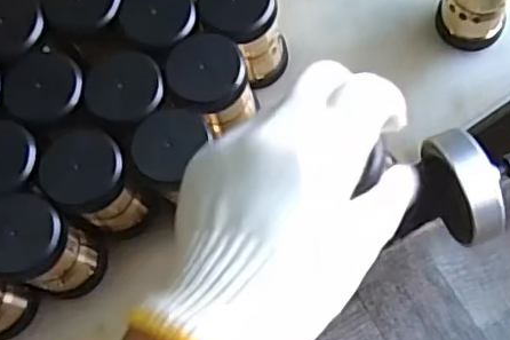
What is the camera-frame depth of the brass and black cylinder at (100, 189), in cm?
38.8
